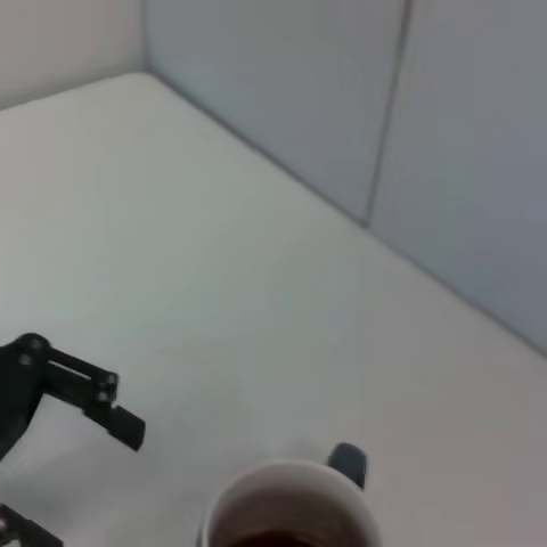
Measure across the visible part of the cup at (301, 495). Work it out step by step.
Real size ~ 6.5 cm
Edge pixels: (217, 495), (361, 495)
Size in pixels = 361 - 217 = 144 px
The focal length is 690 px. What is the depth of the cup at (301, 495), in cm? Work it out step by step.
Depth = focal length * real size / size in pixels = 690 * 6.5 / 144 = 31.1 cm
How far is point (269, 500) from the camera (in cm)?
33.4
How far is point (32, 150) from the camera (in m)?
0.696
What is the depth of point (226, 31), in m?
0.650
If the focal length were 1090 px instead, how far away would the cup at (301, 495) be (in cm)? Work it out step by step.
Depth = focal length * real size / size in pixels = 1090 * 6.5 / 144 = 49.2 cm
